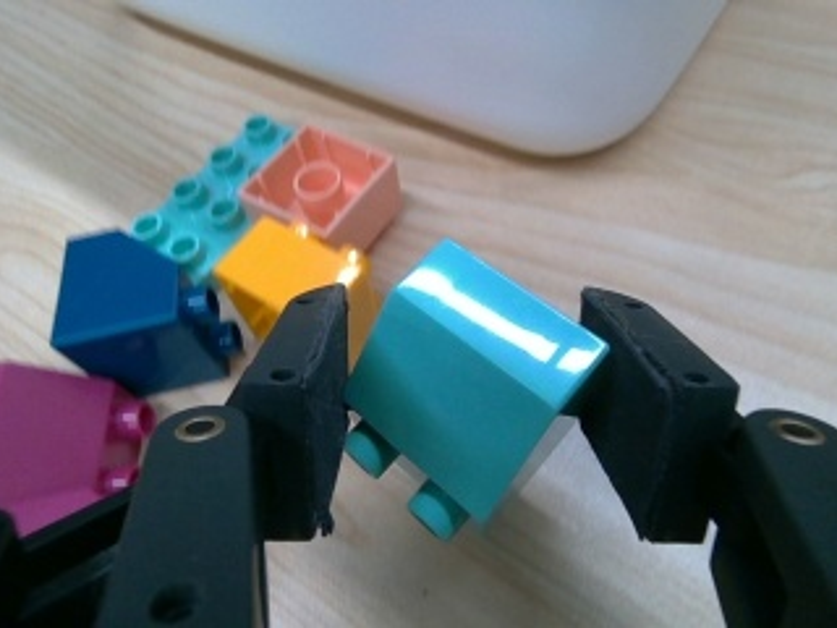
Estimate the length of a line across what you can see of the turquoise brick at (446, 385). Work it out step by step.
Actual span ≈ 3.0 cm
Edge pixels: (372, 334), (533, 446)
Span in pixels = √((533 - 372)² + (446 - 334)²) = 196 px
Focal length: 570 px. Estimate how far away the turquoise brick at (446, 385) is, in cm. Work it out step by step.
Distance from the camera = focal length · actual span / span in pixels = 570 · 3.0 / 196 = 8.7 cm
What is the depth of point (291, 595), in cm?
12.1
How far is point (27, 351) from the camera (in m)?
0.162
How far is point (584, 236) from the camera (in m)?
0.164
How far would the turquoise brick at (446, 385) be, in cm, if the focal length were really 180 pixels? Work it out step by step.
Distance from the camera = focal length · actual span / span in pixels = 180 · 3.0 / 196 = 2.8 cm
